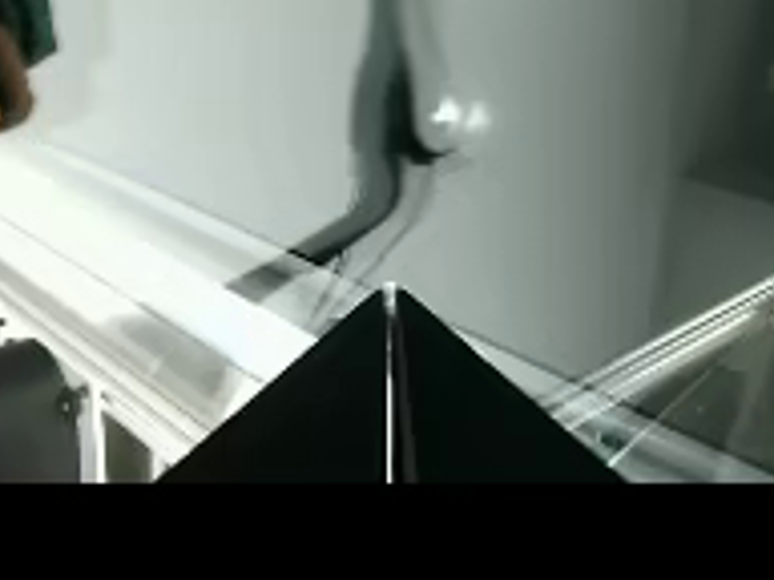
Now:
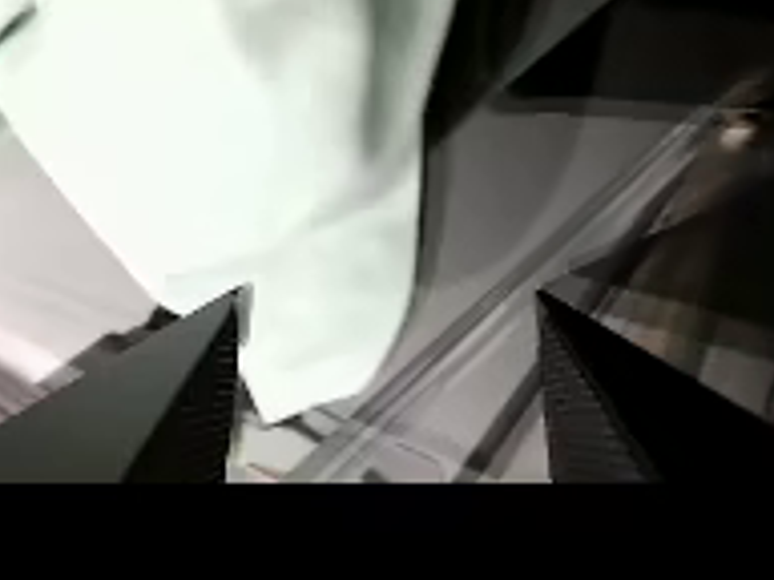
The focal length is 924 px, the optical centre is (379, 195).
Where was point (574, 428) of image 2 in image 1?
on the gripper
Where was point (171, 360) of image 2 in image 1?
on the gripper
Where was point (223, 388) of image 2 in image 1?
on the gripper
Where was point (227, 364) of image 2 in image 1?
on the gripper
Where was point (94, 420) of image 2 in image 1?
on the gripper
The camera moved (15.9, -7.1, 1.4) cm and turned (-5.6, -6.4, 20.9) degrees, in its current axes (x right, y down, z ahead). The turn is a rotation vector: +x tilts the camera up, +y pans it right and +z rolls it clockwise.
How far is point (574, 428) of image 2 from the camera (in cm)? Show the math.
In image 1: it moves with the camera, so can't triangulate
Estimated depth ≈ 17.1 cm
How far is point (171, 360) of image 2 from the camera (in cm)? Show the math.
In image 1: it moves with the camera, so can't triangulate
Estimated depth ≈ 15.7 cm
